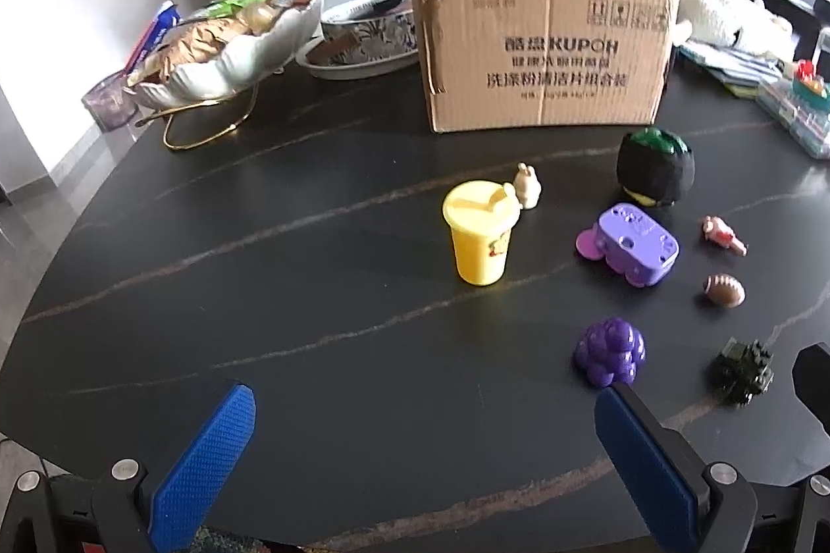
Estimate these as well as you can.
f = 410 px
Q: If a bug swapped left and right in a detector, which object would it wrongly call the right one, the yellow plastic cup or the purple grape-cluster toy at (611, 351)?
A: The yellow plastic cup.
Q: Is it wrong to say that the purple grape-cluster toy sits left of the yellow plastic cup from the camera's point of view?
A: Yes.
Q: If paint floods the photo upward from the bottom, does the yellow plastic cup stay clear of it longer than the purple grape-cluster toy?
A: Yes.
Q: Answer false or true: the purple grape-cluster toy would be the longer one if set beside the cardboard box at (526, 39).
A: False.
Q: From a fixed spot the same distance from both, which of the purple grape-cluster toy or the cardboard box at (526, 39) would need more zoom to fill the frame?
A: The purple grape-cluster toy.
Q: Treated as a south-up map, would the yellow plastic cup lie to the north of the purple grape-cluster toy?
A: No.
